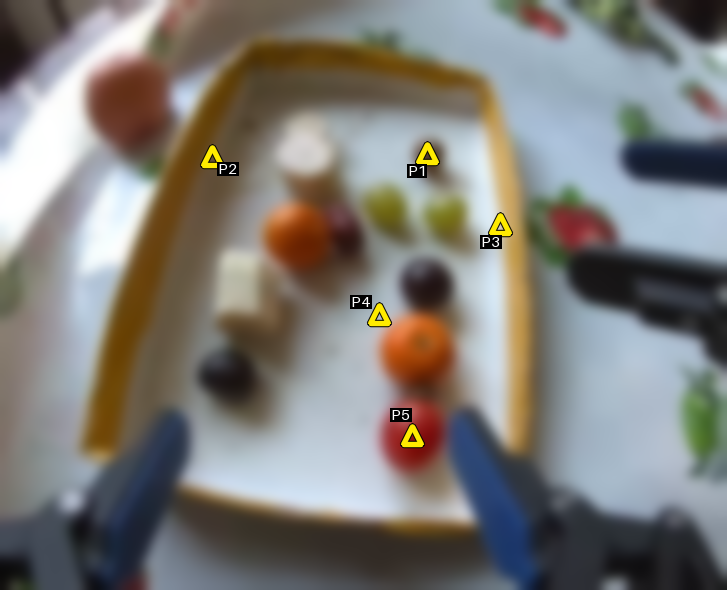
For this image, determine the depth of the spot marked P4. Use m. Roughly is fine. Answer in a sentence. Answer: The camera is 0.23 meters from the spot marked P4.
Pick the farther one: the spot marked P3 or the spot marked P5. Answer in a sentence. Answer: The spot marked P3 sits farther back.
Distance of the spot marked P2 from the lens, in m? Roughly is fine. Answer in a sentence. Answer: The depth is 0.25 meters.
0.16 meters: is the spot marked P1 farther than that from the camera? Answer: yep
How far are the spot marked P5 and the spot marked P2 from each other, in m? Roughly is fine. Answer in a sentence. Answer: My estimate is 0.20 meters.
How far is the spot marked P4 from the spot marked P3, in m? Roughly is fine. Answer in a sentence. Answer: That's roughly 0.10 meters.
